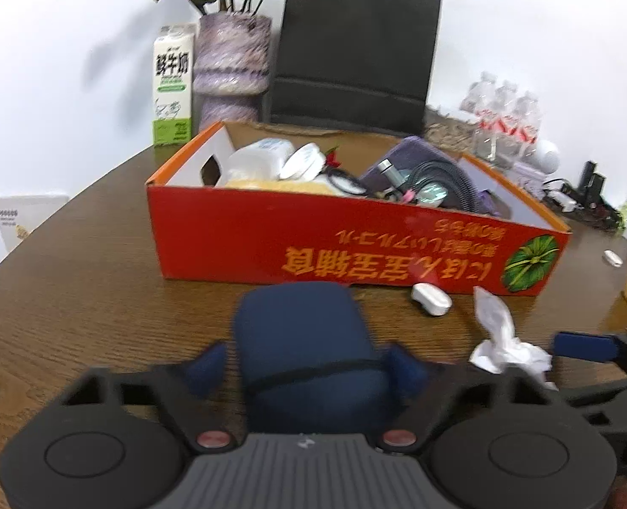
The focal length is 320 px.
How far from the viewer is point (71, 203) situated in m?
0.30

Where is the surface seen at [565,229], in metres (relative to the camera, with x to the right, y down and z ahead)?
(0.220, -0.025, 0.213)

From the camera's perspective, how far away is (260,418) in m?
0.12

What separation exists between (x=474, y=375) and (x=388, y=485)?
0.188 ft

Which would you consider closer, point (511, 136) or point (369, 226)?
point (369, 226)

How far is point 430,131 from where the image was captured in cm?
50.4

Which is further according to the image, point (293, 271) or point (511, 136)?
point (511, 136)

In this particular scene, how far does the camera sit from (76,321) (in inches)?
6.40

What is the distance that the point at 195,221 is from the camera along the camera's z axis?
0.18 metres

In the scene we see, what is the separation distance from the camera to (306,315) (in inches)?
6.04

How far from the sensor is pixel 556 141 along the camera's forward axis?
0.59m

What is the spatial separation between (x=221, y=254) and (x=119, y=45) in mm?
656

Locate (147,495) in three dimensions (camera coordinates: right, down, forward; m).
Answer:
(-0.028, 0.041, 0.037)

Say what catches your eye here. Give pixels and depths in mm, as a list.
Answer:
- table (98,282): 197 mm
- red box (353,244): 198 mm
- navy case (306,350): 137 mm

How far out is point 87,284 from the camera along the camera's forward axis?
19.2 centimetres

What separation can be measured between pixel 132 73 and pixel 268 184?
23.09 inches

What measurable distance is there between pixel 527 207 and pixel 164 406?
0.34 meters

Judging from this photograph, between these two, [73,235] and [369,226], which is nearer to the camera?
[369,226]
